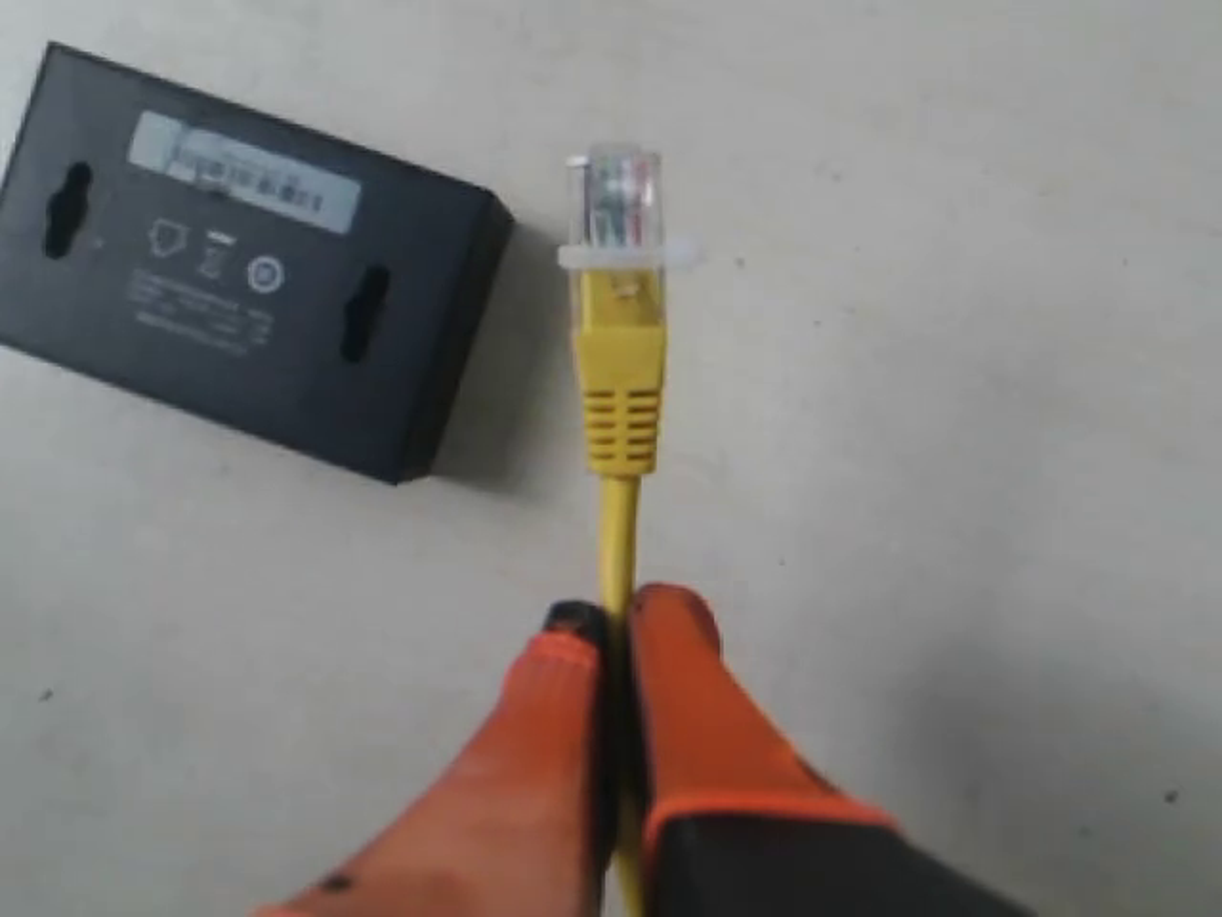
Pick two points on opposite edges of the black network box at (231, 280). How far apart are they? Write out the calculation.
True size: about 5.2 cm
Endpoints: (187, 412), (286, 121)
Size in the image = sqrt((286 - 187)^2 + (412 - 121)^2) = 307 px
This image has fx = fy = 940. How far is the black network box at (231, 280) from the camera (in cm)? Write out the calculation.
Distance = focal length * true size / size in the image = 940 * 5.2 / 307 = 15.9 cm
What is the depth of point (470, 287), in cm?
16.5
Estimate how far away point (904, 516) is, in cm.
17.7
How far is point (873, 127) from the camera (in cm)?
17.9
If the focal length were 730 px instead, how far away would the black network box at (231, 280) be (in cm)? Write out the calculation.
Distance = focal length * true size / size in the image = 730 * 5.2 / 307 = 12.4 cm
